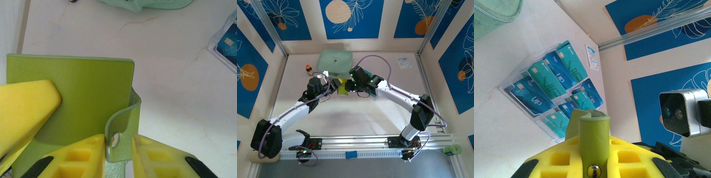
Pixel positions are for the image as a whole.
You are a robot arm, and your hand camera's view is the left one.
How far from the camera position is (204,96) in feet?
0.744

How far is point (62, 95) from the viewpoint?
82mm

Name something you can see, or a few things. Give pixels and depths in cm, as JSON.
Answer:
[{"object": "olive card holder", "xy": [81, 92], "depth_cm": 8.1}]

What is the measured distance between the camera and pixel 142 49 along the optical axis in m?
0.284

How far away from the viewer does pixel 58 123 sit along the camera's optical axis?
8.4 centimetres

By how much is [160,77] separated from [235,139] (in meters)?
0.140

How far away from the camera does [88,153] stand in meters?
0.072

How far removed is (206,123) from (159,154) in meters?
0.191

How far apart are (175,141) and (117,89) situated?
8.19 inches

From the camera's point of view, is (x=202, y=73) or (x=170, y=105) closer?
(x=202, y=73)

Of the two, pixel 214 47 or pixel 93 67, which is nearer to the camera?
pixel 93 67

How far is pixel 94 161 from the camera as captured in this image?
62 millimetres

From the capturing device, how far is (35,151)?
0.287 feet

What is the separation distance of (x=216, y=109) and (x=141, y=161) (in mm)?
209

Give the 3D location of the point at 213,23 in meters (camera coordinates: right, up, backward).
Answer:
(0.151, 0.103, -0.226)

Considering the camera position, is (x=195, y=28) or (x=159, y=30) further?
(x=159, y=30)

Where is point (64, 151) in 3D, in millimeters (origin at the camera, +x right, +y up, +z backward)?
(-25, -30, -68)

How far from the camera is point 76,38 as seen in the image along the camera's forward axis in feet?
1.239
